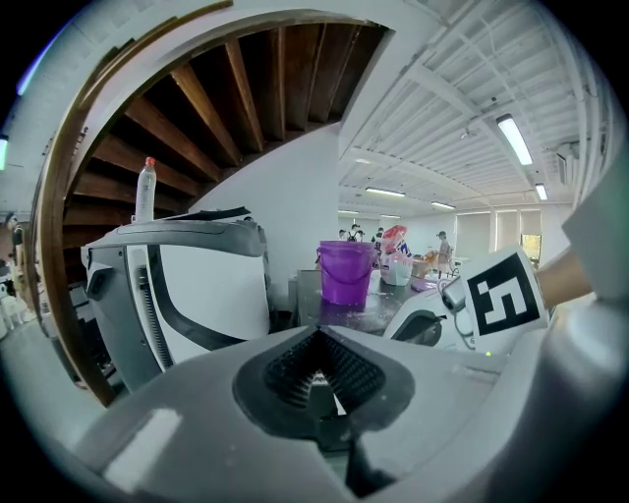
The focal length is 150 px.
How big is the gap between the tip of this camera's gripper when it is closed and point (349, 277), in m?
0.27

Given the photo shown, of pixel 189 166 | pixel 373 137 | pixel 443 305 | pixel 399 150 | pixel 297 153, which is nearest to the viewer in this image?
pixel 443 305

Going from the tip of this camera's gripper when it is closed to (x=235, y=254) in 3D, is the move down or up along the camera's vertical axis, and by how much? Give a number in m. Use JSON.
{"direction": "up", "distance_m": 0.048}

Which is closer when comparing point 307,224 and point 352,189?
point 307,224

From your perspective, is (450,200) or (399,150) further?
(450,200)

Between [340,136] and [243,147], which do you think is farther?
[340,136]

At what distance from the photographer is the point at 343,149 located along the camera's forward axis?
192.6 centimetres

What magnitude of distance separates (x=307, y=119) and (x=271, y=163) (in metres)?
0.60

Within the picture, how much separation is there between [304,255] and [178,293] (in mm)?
1378

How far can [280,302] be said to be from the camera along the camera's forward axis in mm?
1643

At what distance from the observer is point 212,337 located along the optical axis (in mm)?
327

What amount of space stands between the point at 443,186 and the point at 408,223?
1945mm

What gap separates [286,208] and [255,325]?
51.99 inches

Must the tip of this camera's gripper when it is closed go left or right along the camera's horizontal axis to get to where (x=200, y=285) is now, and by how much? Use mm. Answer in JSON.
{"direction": "left", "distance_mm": 299}

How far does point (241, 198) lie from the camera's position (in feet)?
4.64

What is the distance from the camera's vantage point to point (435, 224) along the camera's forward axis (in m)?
4.50

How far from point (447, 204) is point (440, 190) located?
1.17 meters

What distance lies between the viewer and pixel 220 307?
35.1cm

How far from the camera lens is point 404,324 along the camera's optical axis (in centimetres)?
16.3

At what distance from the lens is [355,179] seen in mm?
3423

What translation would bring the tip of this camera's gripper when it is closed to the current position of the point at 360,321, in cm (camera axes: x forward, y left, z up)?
(18.5, -8.8, -9.5)

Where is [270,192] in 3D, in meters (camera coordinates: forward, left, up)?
(1.470, 0.468, 0.644)

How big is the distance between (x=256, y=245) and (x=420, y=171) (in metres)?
3.46

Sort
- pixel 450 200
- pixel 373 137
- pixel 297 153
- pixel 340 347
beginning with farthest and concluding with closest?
1. pixel 450 200
2. pixel 373 137
3. pixel 297 153
4. pixel 340 347

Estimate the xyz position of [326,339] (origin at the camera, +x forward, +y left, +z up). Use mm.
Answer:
(96, -8, -61)

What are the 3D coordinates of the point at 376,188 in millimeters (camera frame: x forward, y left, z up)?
(3489, -1589, 1672)

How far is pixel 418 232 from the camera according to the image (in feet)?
15.03
